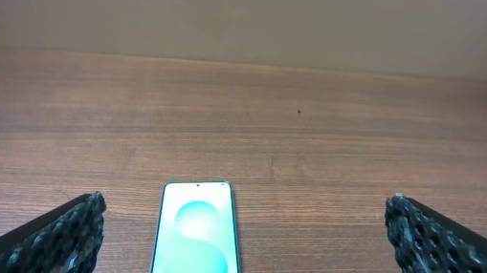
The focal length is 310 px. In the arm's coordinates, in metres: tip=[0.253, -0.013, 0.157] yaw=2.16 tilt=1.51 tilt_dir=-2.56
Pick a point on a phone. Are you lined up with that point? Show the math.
Phone: at (195, 234)
Going straight down, the gripper lands: below the picture
Gap right in the picture ≈ -0.031 m
Gap up in the picture ≈ 0.111 m
Picture right, in the arm's axes = (cos(yaw), sin(yaw)) = (cos(2.16), sin(2.16)) = (-0.556, 0.831)
Picture up, in the arm's axes = (-sin(yaw), cos(yaw)) = (-0.831, -0.556)
Move = gap right · picture right + gap up · picture up = -0.031 · (-0.556, 0.831) + 0.111 · (-0.831, -0.556) = (-0.075, -0.087) m
Goal = tip + move = (0.253, -0.013) + (-0.075, -0.087) = (0.178, -0.100) m
Distance to move = √((-0.075)² + (-0.087)²) = 0.115 m
Lined up (within 0.02 m)? 0.115 ≥ 0.02, so no
